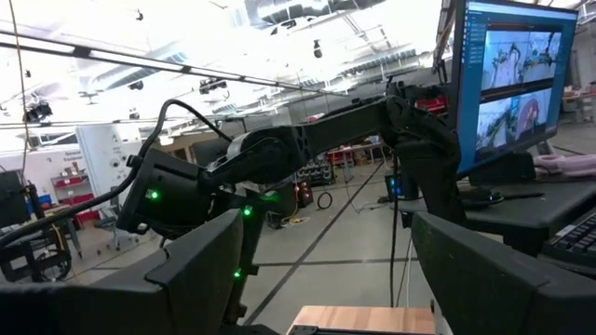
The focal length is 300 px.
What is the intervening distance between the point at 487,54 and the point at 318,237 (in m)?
3.107

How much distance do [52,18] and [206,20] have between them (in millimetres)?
1504

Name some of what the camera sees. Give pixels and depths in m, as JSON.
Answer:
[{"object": "monitor", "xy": [507, 85], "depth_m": 0.796}]

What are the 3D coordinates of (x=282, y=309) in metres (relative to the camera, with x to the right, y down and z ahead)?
(-0.140, 1.074, 2.317)

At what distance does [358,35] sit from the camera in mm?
5023

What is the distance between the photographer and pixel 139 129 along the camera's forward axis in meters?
5.192

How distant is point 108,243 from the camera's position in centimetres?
488.7

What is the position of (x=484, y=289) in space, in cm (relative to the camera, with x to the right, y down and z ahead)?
(4.4, 2.8, 7.1)

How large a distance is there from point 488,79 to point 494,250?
81.9 cm

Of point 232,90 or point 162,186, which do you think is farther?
point 232,90

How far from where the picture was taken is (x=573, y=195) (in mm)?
737

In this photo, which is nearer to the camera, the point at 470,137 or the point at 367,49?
the point at 470,137

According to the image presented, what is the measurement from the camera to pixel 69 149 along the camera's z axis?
509.1 centimetres

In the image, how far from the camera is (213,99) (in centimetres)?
537.2

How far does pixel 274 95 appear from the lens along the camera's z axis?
5541mm

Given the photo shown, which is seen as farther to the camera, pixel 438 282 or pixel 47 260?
pixel 47 260

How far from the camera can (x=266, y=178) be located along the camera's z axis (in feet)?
0.986

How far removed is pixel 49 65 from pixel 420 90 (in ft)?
15.363
